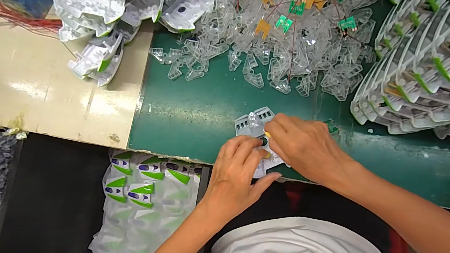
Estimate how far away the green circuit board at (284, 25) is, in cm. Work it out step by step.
Edge pixels: (291, 19), (283, 33)
Actual span ~ 2.6 cm
Span in the image = sqrt((291 - 283)**2 + (33 - 19)**2) = 16 px
Focal length ~ 200 px
Depth = focal length * actual span / span in the image = 200 * 2.6 / 16 = 32.5 cm
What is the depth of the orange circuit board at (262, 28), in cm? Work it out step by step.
Edge pixels: (269, 24), (262, 39)
Actual span ~ 3.0 cm
Span in the image = sqrt((269 - 262)**2 + (39 - 24)**2) = 17 px
Depth = focal length * actual span / span in the image = 200 * 3.0 / 17 = 35.3 cm
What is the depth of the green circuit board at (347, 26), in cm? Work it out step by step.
Edge pixels: (338, 27), (355, 21)
Actual span ~ 3.2 cm
Span in the image = sqrt((355 - 338)**2 + (27 - 21)**2) = 18 px
Depth = focal length * actual span / span in the image = 200 * 3.2 / 18 = 35.6 cm
